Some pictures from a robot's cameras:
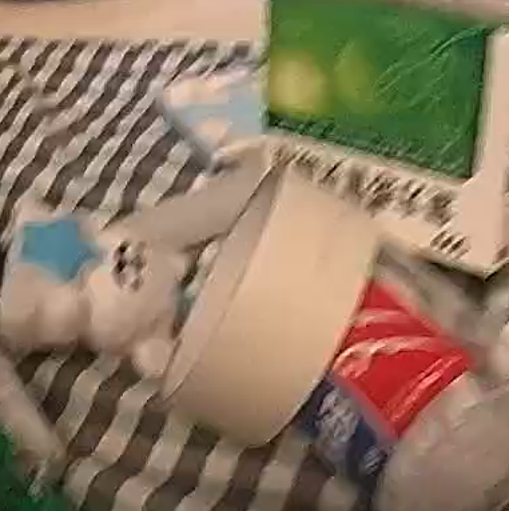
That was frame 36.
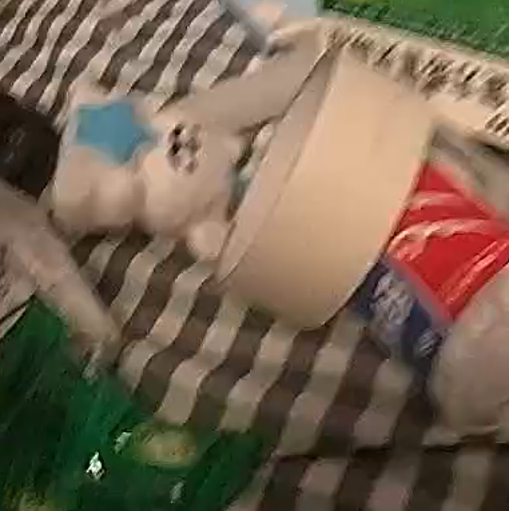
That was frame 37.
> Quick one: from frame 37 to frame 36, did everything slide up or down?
down
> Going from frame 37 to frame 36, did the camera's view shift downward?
no
